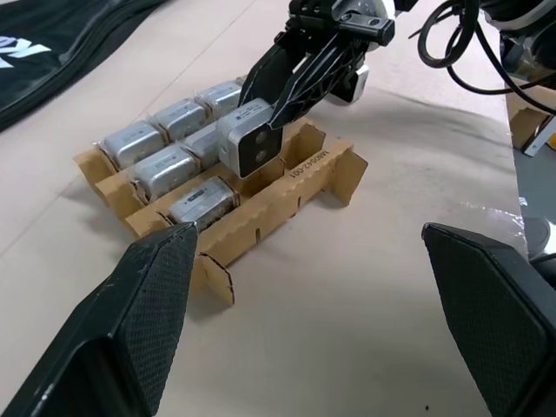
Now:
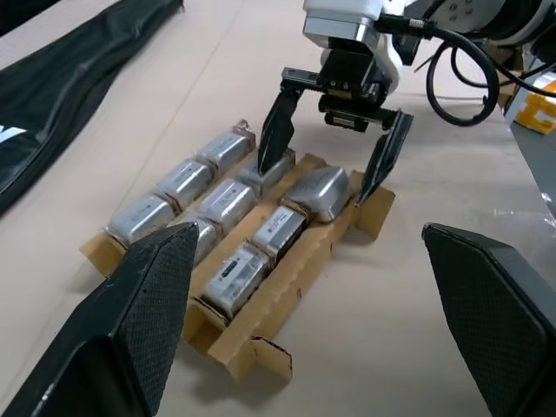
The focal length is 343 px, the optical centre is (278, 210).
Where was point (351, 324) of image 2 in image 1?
[299, 271]
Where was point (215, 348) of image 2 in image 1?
hidden
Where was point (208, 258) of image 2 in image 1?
[182, 186]
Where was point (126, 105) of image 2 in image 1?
[149, 45]
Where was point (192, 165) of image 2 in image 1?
[190, 104]
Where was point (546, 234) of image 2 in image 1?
[508, 233]
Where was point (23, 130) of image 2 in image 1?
[48, 49]
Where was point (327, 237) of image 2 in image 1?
[294, 189]
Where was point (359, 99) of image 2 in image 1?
moved
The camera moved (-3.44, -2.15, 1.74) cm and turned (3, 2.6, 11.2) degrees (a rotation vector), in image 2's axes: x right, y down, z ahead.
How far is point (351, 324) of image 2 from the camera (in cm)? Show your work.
Match in image 1: (299, 271)
Lens distortion: small
Corrected for the turn = (299, 271) rotated by (-3, -2.6, -11.2) degrees = (297, 286)
Disparity in x = 297 − 351 = -54 px
Pixels from centre = 297 − 278 = 19 px
Depth = (focal length × move right − pixels from centre × move ahead) ÷ disparity = (343 × (-3.44) − 19 × 1.74) ÷ (-54) = (-1179.92 − 33.06) ÷ (-54) = -1212.98 ÷ (-54) = 22.5 cm
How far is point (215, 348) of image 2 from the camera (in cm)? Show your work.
Match in image 1: hidden, so can't triangulate
Estimated depth ≈ 18.2 cm
